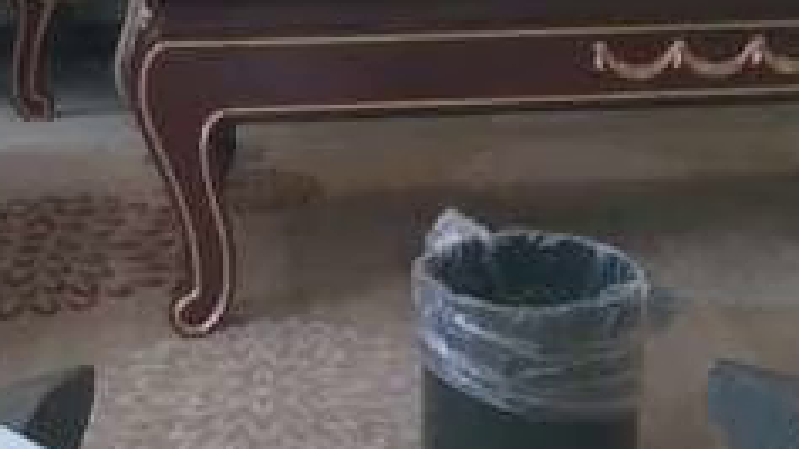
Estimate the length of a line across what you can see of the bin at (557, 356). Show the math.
True size: about 20.9 cm
Edges: (419, 356), (642, 356)
Apparent size = 642 - 419 = 223 px
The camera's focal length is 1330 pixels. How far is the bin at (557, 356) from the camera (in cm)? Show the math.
Distance = focal length * true size / apparent size = 1330 * 20.9 / 223 = 124.7 cm
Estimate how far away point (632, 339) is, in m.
1.248
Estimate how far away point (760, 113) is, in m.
2.916
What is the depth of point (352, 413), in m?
1.587
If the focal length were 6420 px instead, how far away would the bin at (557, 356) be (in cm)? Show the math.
Distance = focal length * true size / apparent size = 6420 * 20.9 / 223 = 601.7 cm
